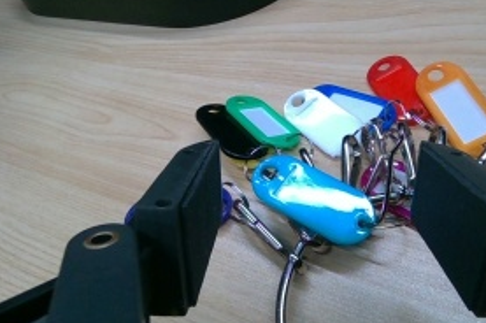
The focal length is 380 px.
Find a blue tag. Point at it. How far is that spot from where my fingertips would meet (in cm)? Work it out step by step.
Where the fingertips would meet: at (317, 178), depth ≈ 11.2 cm
Blue tag: at (314, 200), depth ≈ 13.6 cm
Ahead = object depth - fingertip depth = 13.6 - 11.2 = 2.4 cm
Right of the fingertips ≈ 0.1 cm
Down from the fingertips ≈ 0.9 cm
Straight-line distance = √(ahead² + right² + down²) = √(2.4² + 0.1² + 0.9²) = 2.6 cm
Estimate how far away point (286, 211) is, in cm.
13.8
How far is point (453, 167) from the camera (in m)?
0.09
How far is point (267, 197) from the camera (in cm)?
14.0
